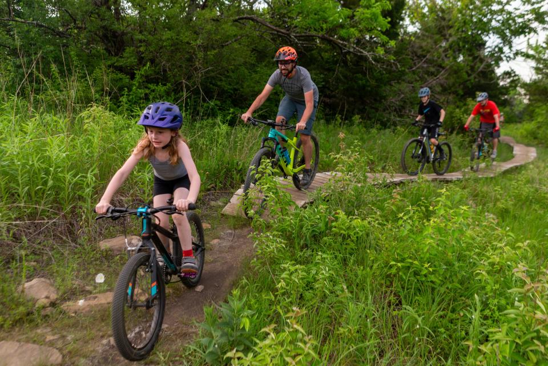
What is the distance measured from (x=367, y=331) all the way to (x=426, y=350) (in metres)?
0.45

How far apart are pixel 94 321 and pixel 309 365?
6.05 ft

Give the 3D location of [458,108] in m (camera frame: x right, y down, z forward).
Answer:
(7.85, -3.14, 15.67)

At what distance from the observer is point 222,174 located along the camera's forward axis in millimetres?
6453

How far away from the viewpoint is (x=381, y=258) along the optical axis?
3660 mm

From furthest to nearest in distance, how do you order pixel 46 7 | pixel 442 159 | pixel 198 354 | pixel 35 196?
pixel 442 159, pixel 46 7, pixel 35 196, pixel 198 354

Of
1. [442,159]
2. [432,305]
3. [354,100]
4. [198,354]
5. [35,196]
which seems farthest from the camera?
[354,100]

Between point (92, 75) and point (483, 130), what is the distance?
1052 centimetres

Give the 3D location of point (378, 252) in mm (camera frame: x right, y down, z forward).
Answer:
(1107, 733, 3896)

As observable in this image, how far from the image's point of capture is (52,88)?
21.5 ft

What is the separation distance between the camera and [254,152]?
7301 millimetres

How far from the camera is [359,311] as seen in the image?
3.01 meters

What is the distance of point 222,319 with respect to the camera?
2.77 meters

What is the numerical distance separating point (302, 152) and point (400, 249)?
280 cm

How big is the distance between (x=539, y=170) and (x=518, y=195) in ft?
11.5

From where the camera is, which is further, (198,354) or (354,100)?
(354,100)

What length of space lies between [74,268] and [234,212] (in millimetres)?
2272

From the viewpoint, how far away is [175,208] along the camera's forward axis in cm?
275

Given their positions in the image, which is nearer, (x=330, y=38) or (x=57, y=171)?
(x=57, y=171)

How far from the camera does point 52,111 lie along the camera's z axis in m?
5.98

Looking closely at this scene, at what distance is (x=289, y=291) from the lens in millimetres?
3158

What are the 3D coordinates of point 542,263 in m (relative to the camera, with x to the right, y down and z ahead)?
(3.18, 0.96, 4.38)

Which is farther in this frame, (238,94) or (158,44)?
(238,94)
